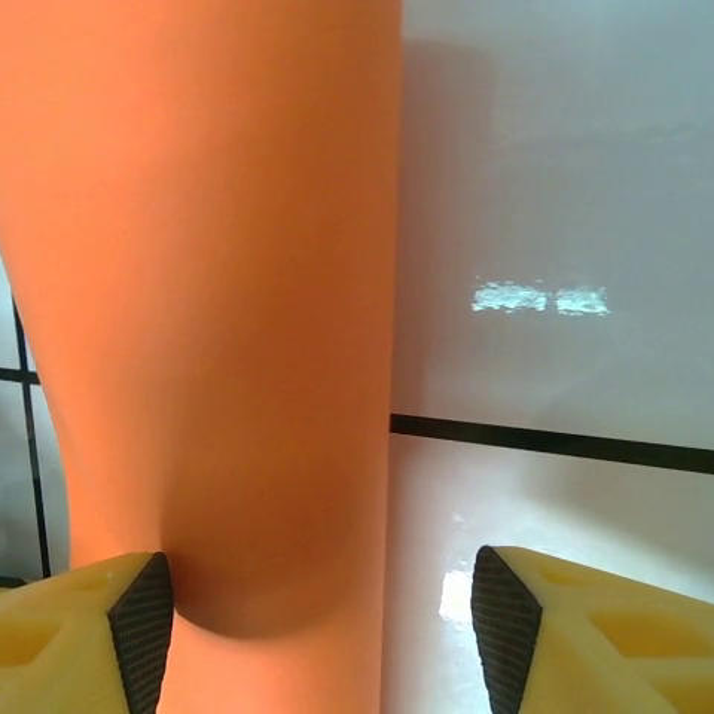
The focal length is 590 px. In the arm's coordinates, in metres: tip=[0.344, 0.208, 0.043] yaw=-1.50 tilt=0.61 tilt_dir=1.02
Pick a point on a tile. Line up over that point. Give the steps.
Tile: at (701, 536)
Spot straight below the gripper: (398, 512)
Offset right in the picture ≈ 0.052 m
Offset up in the picture ≈ 0.004 m
Picture right, in the arm's axes = (cos(yaw), sin(yaw)) = (cos(-1.50), sin(-1.50)) = (0.071, -0.997)
Picture up, in the arm's axes = (-sin(yaw), cos(yaw)) = (0.997, 0.071)
Move = offset right × picture right + offset up × picture up = 0.052 × (0.071, -0.997) + 0.004 × (0.997, 0.071) = (0.008, -0.052) m
New position = tip + move = (0.344, 0.208) + (0.008, -0.052) = (0.352, 0.156) m
Distance to move = √(0.008² + (-0.052)²) = 0.053 m
Lined up before the move (within 0.02 m)? 0.053 ≥ 0.02, so no
